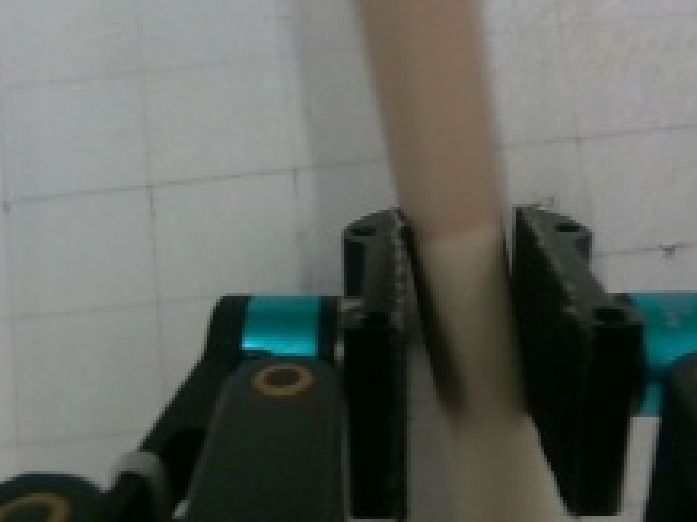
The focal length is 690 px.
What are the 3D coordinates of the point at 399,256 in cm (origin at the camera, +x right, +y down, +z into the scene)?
(0.6, -0.1, 8.6)

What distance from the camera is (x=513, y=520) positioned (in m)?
0.088

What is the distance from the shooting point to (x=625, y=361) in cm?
6.9

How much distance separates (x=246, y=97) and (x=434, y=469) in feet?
0.221

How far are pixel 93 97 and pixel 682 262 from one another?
0.102 m

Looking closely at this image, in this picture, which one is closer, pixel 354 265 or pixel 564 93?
pixel 354 265

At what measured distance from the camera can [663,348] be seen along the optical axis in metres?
0.073

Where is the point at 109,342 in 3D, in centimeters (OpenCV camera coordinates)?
(-3.9, 1.3, 11.5)

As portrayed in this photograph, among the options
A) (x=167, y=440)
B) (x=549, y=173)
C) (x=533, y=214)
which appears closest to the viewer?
(x=167, y=440)

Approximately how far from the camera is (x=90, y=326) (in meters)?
0.116

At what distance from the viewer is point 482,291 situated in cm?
9.2

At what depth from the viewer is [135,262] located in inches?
4.56

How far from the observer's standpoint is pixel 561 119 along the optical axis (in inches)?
4.44

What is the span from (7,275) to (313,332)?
0.064 meters

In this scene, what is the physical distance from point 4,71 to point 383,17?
0.068 meters

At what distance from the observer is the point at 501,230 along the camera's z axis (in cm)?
9.4

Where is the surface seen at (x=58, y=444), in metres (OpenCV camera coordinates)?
(-0.046, 0.029, 0.114)

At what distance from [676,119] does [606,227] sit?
22 millimetres

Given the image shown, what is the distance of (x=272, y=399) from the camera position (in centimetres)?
6.5

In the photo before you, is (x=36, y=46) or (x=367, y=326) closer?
(x=367, y=326)

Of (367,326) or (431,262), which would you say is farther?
(431,262)

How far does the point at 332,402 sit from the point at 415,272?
0.034 metres

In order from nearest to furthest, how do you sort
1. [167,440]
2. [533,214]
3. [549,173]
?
[167,440]
[533,214]
[549,173]
